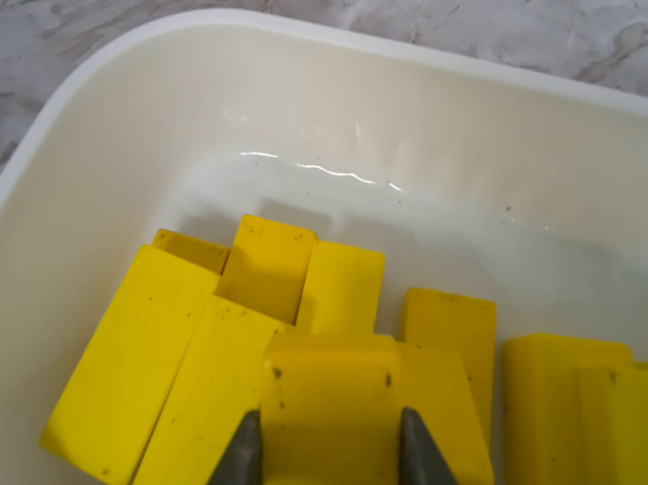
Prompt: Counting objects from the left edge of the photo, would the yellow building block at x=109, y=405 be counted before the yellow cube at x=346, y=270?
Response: Yes

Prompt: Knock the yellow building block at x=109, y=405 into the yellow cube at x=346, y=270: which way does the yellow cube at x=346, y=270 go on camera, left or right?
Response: Right

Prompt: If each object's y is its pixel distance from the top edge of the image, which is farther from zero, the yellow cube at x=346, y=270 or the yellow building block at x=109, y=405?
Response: The yellow building block

